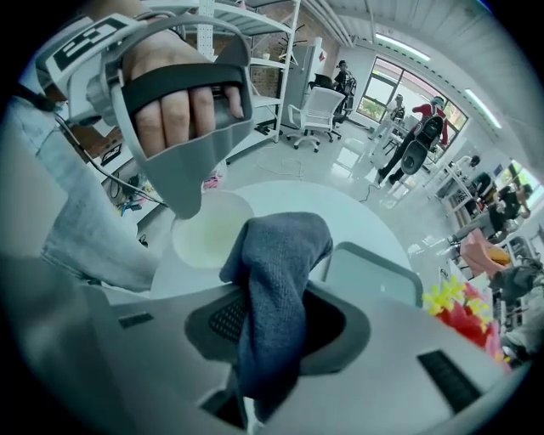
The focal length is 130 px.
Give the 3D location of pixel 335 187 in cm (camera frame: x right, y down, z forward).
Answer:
(64.2, -30.6, 130.7)

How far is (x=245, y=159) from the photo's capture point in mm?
1391

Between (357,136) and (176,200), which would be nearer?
(176,200)

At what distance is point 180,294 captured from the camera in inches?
5.42

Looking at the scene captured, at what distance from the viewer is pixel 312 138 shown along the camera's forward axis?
67.81 inches

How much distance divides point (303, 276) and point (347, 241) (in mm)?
155

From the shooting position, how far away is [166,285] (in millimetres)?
139

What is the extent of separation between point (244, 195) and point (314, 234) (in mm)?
182

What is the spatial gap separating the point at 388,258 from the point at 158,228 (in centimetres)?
131.0

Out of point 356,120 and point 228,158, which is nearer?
point 228,158

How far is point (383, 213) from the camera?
1.182m

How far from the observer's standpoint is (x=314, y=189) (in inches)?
11.00

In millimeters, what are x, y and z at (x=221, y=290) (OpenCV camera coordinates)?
(-35, 49, 72)

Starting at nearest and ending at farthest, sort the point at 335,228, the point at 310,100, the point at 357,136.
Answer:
1. the point at 335,228
2. the point at 310,100
3. the point at 357,136

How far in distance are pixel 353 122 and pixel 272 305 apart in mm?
4786

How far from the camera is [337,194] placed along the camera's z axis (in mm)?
282

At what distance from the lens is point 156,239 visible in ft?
2.499
